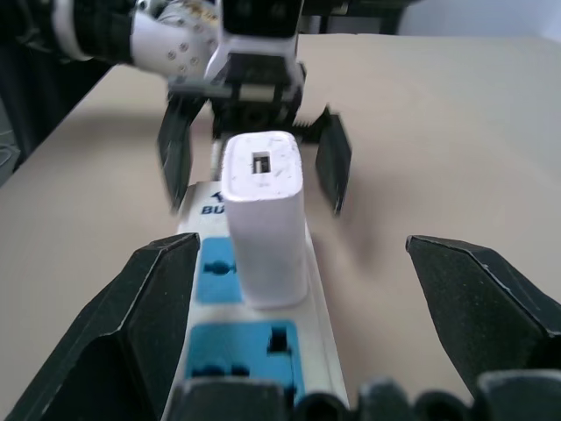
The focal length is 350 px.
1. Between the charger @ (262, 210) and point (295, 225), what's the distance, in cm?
1.2 cm
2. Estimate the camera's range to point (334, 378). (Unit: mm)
104 mm
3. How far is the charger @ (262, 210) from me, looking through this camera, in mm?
100 mm
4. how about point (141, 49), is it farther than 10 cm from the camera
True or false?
true
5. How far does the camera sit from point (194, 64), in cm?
26.3 cm
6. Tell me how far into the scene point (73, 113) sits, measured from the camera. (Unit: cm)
32.2 cm
